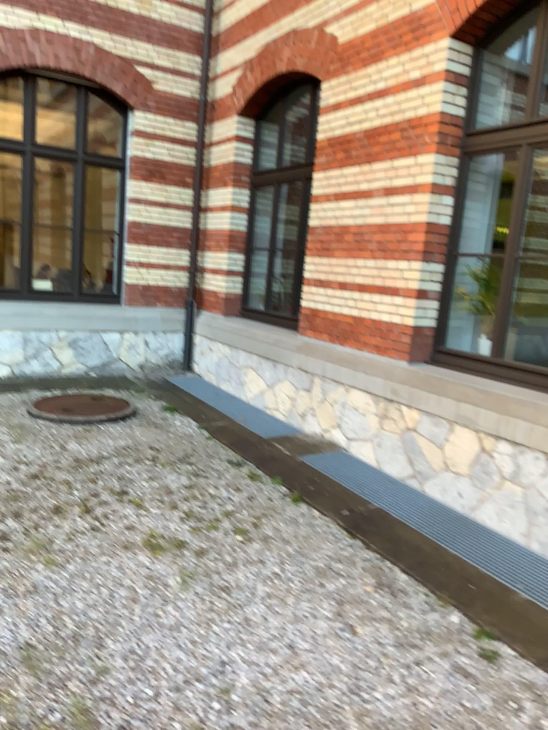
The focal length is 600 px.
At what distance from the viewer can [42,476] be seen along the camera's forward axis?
4.07m

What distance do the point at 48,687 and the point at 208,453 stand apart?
2.82 meters

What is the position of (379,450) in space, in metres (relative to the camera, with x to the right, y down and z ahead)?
(0.84, 0.74, 4.74)

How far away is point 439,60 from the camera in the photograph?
4.34 meters

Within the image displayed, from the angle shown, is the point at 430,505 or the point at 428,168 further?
the point at 428,168

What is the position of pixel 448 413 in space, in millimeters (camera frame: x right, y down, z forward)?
(1229, 397, 4203)

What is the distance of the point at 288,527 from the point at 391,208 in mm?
2633

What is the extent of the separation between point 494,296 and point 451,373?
628 mm

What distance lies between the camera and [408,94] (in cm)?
457

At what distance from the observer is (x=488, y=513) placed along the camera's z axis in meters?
3.84

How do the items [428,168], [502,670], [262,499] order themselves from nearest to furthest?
1. [502,670]
2. [262,499]
3. [428,168]

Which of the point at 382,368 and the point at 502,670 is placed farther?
the point at 382,368

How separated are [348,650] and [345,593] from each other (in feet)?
1.48

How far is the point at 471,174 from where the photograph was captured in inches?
181

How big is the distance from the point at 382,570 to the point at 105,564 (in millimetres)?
1472

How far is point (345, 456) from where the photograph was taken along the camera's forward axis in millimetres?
4965

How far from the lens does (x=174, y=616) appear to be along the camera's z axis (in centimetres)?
267

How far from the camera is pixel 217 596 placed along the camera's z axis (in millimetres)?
2863

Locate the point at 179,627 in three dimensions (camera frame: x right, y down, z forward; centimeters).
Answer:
(-40, 117, 260)

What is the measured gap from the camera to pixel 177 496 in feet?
13.1

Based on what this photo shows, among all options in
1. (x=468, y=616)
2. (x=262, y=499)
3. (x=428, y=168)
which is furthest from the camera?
(x=428, y=168)

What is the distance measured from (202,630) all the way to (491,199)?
3500 mm

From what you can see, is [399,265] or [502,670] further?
[399,265]
